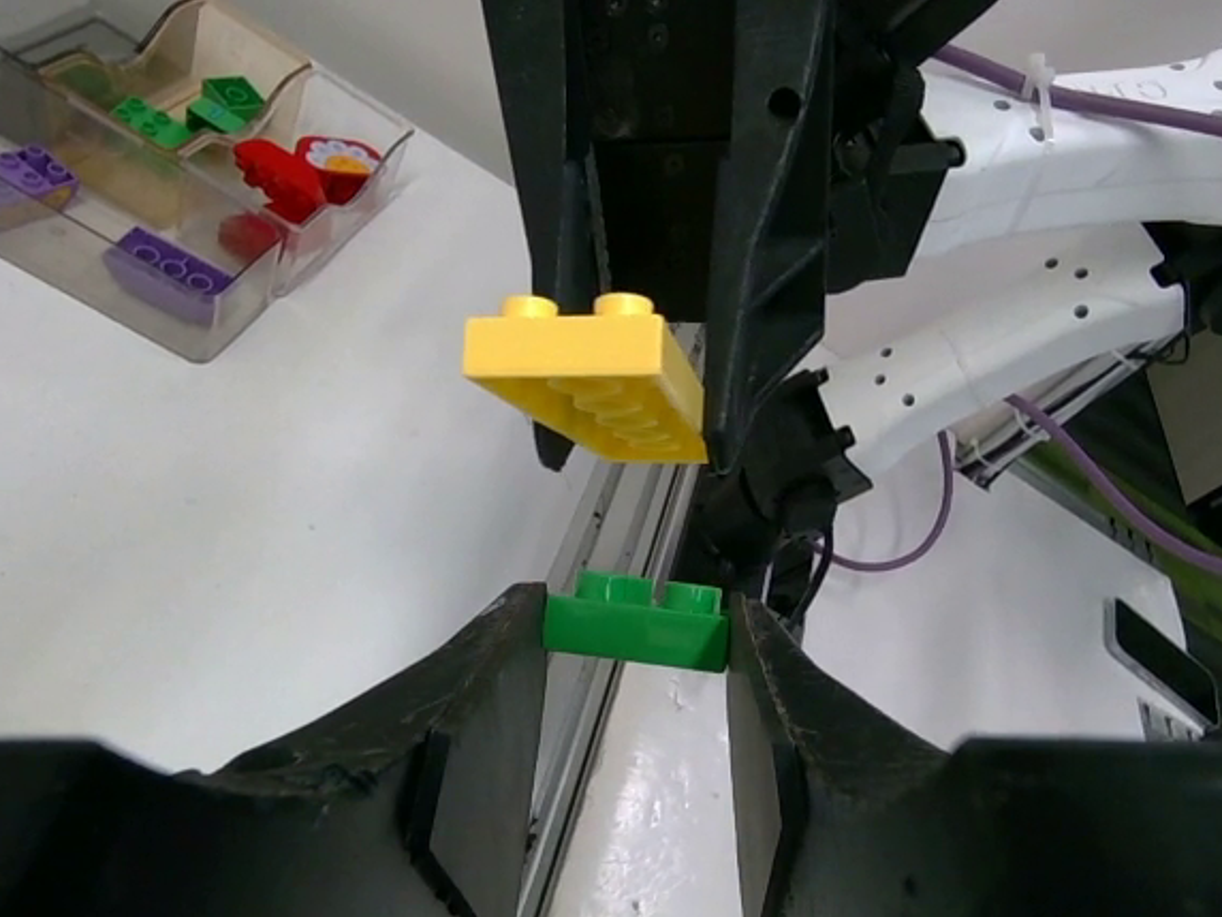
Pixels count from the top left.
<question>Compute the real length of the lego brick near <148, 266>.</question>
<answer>6.7 centimetres</answer>
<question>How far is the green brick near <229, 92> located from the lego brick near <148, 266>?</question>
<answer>19.4 centimetres</answer>
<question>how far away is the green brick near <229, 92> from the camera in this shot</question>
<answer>59.1 centimetres</answer>
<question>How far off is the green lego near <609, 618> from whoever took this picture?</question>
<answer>14.2 centimetres</answer>
